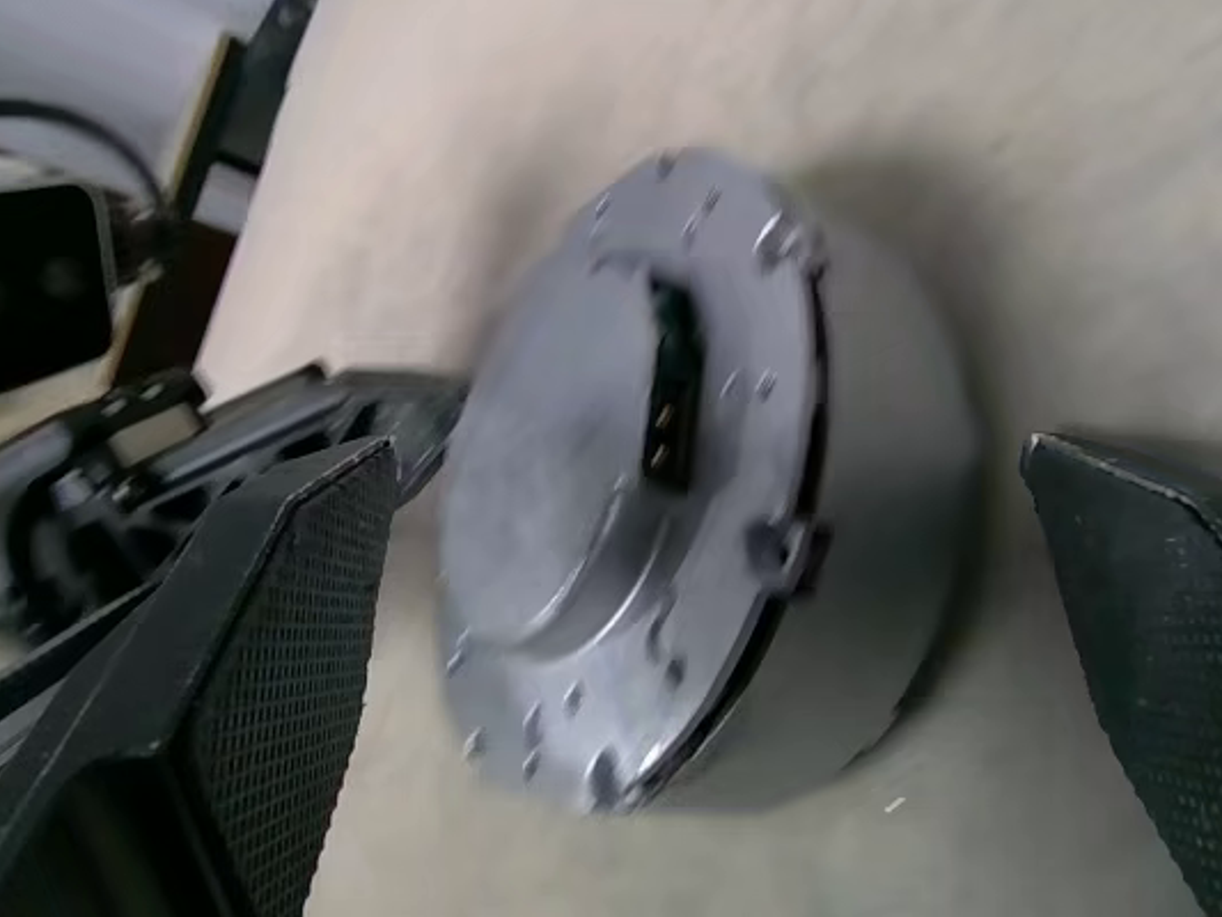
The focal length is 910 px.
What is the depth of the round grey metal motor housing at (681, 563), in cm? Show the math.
True size ≈ 7.0 cm
Edge pixels: (587, 807), (817, 218)
Size in the image = sqrt((817 - 587)^2 + (807 - 218)^2) = 632 px
Depth = focal length * true size / size in the image = 910 * 7.0 / 632 = 10.1 cm
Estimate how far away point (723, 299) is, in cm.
10.0
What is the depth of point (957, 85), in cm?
13.0
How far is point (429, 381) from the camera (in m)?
0.18
